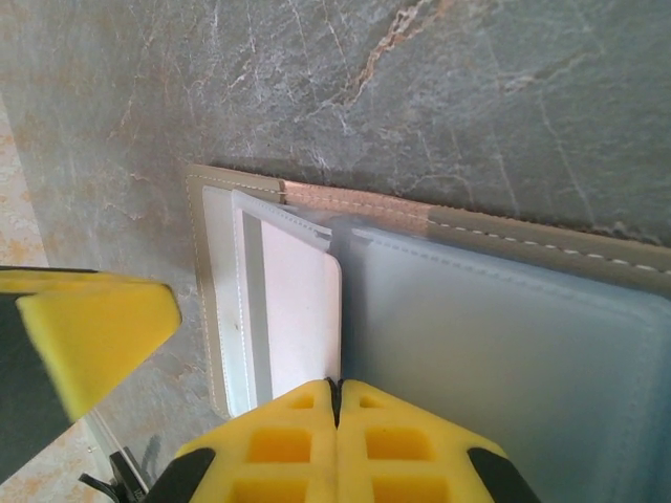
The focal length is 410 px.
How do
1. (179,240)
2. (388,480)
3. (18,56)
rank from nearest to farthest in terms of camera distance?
(388,480) < (179,240) < (18,56)

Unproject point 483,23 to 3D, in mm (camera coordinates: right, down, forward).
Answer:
(23, -36, 65)

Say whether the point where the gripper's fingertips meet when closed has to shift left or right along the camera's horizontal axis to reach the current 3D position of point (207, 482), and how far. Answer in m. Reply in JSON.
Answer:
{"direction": "left", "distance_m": 0.018}

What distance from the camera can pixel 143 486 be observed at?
16.11 inches

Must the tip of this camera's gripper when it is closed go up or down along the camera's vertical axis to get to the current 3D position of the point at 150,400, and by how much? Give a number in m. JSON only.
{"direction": "down", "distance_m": 0.073}

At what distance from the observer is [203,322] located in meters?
0.173

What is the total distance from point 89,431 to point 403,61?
69.6cm

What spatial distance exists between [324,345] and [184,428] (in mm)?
190

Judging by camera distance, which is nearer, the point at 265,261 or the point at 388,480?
the point at 388,480

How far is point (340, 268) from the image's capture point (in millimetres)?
91

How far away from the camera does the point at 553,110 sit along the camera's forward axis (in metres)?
0.061

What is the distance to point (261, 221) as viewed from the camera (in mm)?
117

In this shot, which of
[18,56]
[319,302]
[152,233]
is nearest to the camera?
[319,302]

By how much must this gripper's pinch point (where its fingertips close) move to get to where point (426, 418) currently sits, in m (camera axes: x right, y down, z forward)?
(0.015, -0.005, -0.022)

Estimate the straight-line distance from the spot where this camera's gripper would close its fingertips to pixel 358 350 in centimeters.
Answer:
1.2

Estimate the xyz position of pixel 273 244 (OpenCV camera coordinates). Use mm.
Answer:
(-19, -1, 115)

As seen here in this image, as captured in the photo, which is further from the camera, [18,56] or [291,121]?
[18,56]

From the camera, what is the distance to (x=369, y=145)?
8.8 centimetres

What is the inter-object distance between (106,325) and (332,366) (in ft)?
0.214

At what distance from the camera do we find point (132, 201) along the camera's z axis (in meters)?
0.210

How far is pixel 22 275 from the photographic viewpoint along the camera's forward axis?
0.419 ft

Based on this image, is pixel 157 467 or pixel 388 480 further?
pixel 157 467

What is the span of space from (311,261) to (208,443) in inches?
1.91

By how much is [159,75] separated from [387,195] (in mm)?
114

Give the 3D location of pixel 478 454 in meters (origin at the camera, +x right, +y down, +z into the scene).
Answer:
(0.021, 0.031, 0.061)

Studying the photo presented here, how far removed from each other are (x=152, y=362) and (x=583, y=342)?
258mm

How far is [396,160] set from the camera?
0.275 ft
